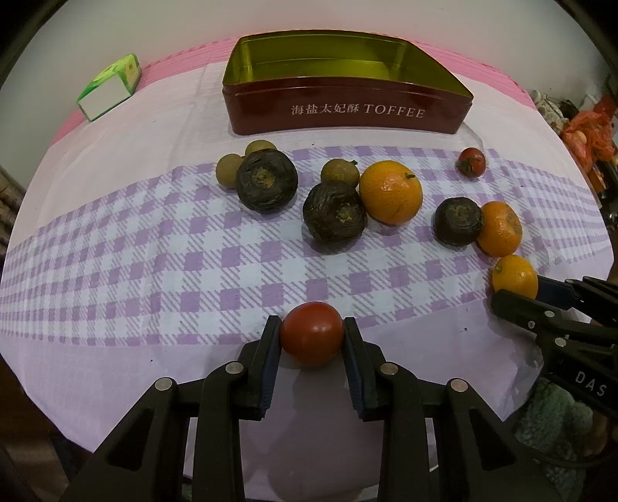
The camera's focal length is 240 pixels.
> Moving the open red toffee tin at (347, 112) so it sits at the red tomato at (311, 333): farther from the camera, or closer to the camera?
Closer
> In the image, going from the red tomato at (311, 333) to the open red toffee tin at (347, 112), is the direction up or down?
Up
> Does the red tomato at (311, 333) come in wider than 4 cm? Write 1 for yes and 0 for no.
0
